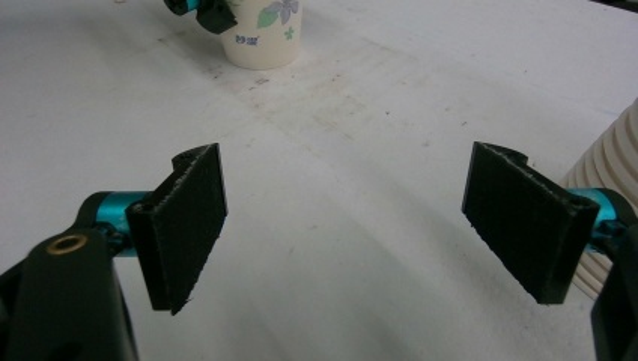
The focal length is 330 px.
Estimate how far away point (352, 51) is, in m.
0.24
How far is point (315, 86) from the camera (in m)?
0.21
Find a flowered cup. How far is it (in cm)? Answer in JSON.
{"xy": [259, 41], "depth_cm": 20.7}
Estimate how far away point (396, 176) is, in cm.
16.1
